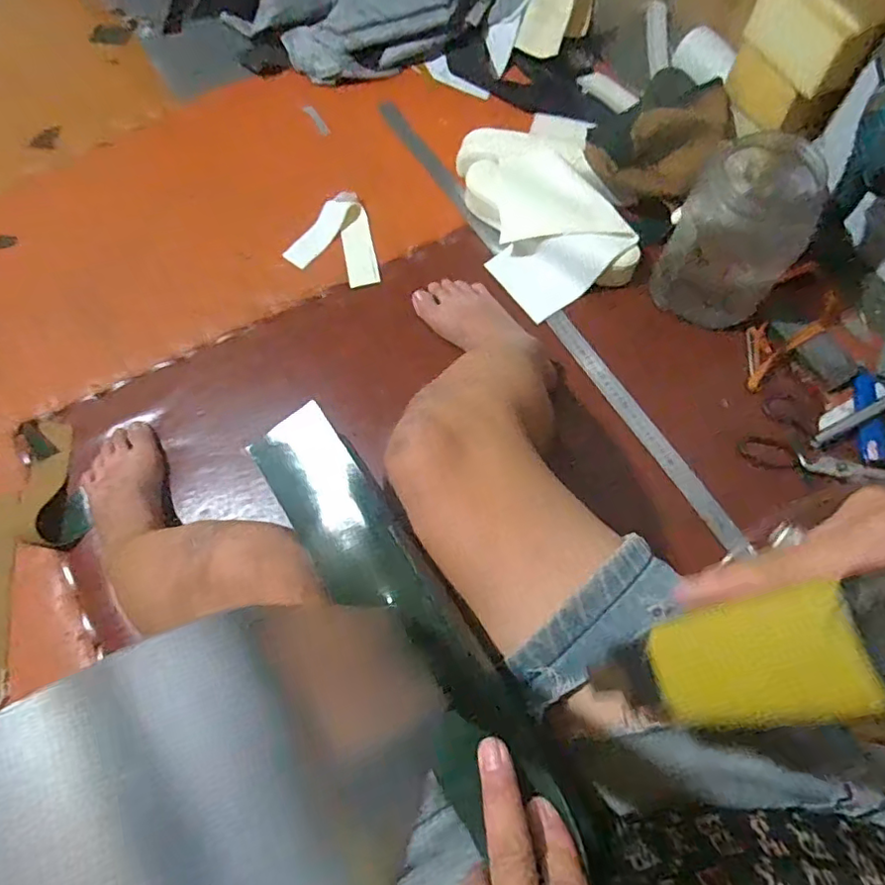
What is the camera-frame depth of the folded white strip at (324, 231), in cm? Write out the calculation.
Opposite edges: (282, 254), (376, 254)
Physical size across the view ≈ 14.9 cm
Size in pixels = 376 - 282 = 94 px
Focal length ≈ 570 px
Distance from the camera = focal length * physical size / size in pixels = 570 * 14.9 / 94 = 90.4 cm
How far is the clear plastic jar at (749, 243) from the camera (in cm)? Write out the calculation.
Opposite edges: (797, 136), (688, 322)
Physical size across the view ≈ 28.6 cm
Size in pixels = sqrt((797 - 688)^2 + (322 - 136)^2) = 216 px
Distance from the camera = focal length * physical size / size in pixels = 570 * 28.6 / 216 = 75.5 cm
